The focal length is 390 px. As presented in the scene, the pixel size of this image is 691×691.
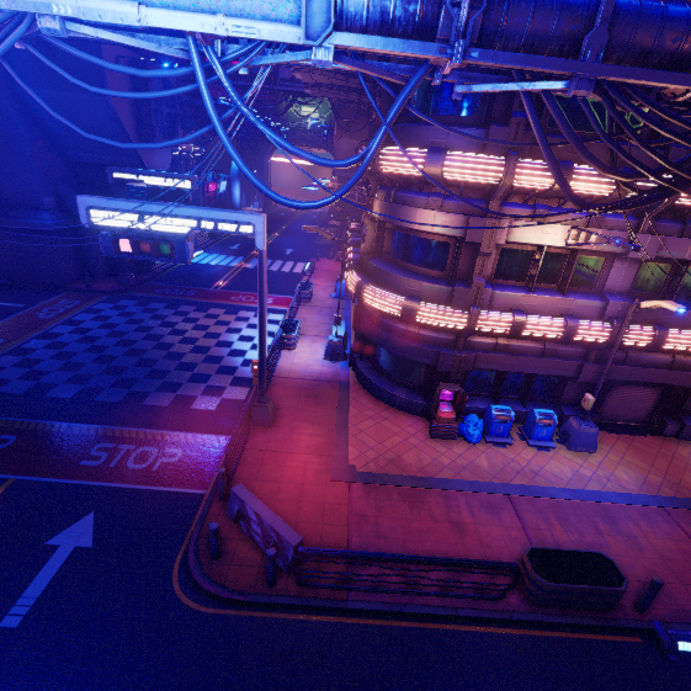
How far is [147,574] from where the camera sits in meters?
9.08

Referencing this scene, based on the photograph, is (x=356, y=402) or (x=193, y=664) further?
(x=356, y=402)

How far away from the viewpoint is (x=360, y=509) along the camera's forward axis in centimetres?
1113

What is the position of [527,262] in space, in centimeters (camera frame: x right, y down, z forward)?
(642, -288, 1389)

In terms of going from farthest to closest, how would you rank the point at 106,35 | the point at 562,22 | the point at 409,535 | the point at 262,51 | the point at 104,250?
the point at 104,250 > the point at 409,535 > the point at 262,51 > the point at 106,35 > the point at 562,22

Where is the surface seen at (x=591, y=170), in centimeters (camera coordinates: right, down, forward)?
(717, -507, 1155)

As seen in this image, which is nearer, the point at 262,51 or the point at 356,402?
the point at 262,51

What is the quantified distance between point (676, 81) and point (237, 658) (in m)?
14.1

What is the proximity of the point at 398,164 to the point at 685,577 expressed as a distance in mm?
14094

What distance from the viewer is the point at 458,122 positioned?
1220 cm

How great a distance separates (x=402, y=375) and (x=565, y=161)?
9.05 meters

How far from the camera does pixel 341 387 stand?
56.5 feet

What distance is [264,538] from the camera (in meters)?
9.57

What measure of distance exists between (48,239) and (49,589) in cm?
2288

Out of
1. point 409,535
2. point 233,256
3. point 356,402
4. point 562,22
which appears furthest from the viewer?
point 233,256

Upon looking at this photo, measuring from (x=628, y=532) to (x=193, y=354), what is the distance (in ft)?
60.0

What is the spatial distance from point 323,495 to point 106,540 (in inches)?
221

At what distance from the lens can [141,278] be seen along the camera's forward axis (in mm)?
28519

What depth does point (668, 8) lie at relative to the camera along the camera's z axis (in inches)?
293

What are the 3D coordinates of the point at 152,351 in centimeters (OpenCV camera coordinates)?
(-929, 33, 1909)

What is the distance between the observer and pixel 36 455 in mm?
12241

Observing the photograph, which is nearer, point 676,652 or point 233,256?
point 676,652

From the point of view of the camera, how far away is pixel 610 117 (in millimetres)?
9137
